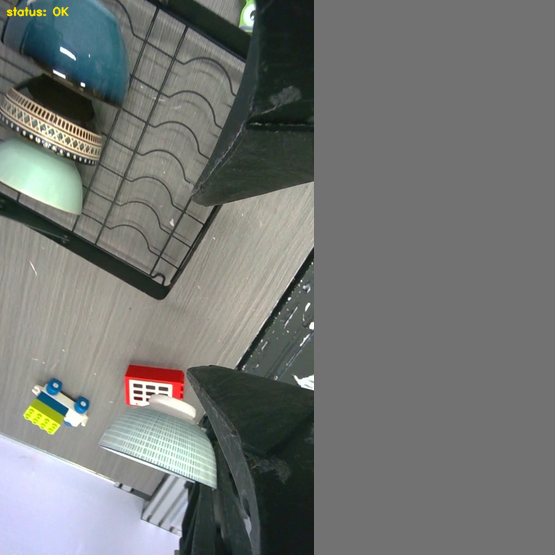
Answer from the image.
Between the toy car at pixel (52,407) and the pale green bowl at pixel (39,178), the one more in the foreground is the pale green bowl.
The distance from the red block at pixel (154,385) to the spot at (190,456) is 251 millimetres.
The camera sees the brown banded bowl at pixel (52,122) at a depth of 270 millimetres.
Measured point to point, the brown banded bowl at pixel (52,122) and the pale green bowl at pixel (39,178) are 54 millimetres apart.
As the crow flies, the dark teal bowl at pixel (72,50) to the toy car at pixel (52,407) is 522 millimetres.
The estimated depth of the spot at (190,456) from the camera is 226 millimetres.
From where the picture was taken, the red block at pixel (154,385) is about 473 millimetres away.
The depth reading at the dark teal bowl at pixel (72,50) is 238 millimetres.
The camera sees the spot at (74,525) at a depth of 607 millimetres.
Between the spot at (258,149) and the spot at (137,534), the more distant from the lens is the spot at (137,534).
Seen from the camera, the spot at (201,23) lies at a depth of 301 millimetres.
